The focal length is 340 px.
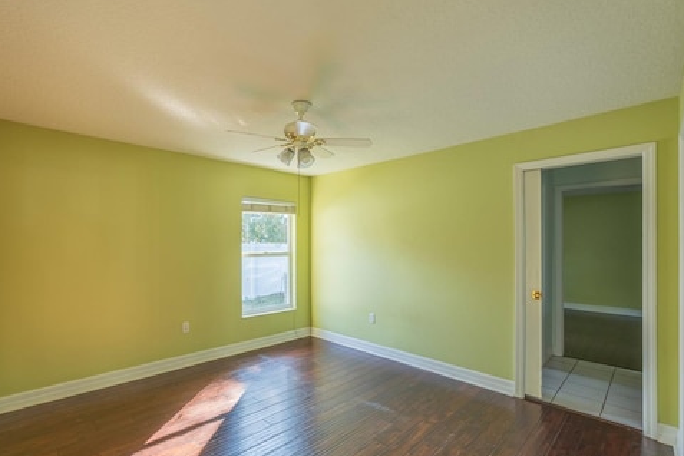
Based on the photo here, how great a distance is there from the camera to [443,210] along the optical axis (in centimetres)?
384

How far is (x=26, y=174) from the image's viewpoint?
2.73m

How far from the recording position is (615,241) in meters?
7.30

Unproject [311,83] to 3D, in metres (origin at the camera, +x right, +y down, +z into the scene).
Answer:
(-0.21, -0.93, 2.24)

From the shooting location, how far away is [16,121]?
267cm

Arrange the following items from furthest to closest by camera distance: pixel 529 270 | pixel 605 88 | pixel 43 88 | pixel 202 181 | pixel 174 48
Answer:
pixel 202 181 → pixel 529 270 → pixel 605 88 → pixel 43 88 → pixel 174 48

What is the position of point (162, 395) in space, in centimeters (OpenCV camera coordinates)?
(-169, 157, 294)

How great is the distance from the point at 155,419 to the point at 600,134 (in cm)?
425

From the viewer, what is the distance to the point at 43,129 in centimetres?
284

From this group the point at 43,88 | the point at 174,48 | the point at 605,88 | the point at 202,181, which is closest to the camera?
the point at 174,48

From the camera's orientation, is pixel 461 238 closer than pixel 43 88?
No

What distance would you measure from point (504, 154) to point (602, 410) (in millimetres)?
2376

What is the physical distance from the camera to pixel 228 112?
2.63 meters

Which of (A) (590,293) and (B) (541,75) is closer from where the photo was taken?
(B) (541,75)

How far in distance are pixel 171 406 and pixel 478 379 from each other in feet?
9.64

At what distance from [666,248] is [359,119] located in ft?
7.98

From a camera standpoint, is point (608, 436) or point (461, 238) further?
point (461, 238)

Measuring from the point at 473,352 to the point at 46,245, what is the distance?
4223 mm

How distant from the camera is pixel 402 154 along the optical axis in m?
4.06

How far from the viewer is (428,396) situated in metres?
3.20

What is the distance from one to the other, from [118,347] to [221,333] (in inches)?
45.9

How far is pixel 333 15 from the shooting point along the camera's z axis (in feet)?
5.29

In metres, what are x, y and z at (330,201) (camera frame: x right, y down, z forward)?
(-0.21, -0.37, 4.98)
